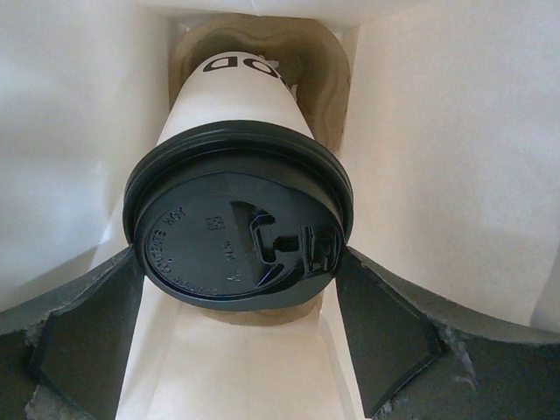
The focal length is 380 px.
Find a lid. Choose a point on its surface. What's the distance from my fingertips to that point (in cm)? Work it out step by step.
Where the fingertips would meet: at (239, 254), depth ≈ 15.0 cm
Lid: at (238, 214), depth ≈ 12.7 cm
Forward = object depth − fingertip depth = 12.7 − 15.0 = -2.3 cm
Right of the fingertips ≈ 0.0 cm
Down from the fingertips ≈ -1.6 cm
Total distance = √(forward² + right² + down²) = √((-2.3)² + 0.0² + (-1.6)²) = 2.8 cm
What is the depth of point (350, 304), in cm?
12.7
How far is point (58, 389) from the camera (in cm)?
7.9
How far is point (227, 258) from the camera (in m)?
0.14
